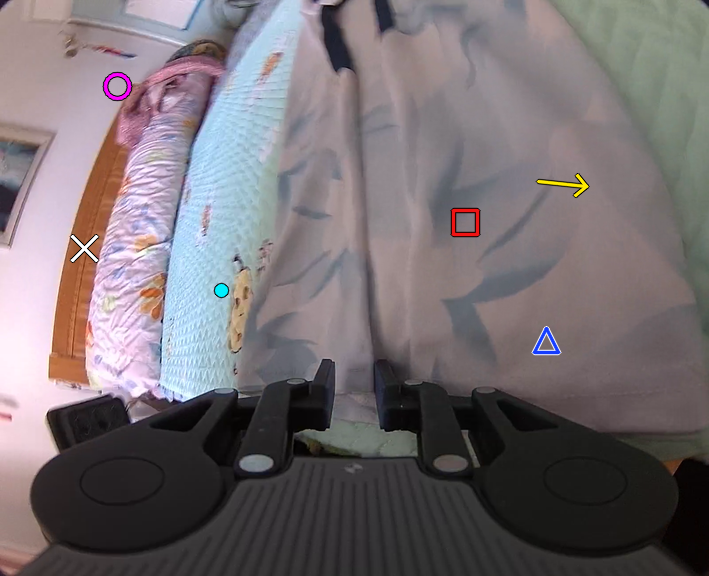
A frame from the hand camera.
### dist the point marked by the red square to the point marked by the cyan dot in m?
0.374 meters

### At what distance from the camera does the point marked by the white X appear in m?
1.213 meters

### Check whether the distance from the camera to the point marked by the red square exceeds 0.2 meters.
no

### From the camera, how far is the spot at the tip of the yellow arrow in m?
0.094 meters

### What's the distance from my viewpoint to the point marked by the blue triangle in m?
0.101 meters

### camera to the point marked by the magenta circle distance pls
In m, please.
1.490 meters

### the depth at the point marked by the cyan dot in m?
0.428 meters

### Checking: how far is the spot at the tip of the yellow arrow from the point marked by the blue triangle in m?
0.058 meters

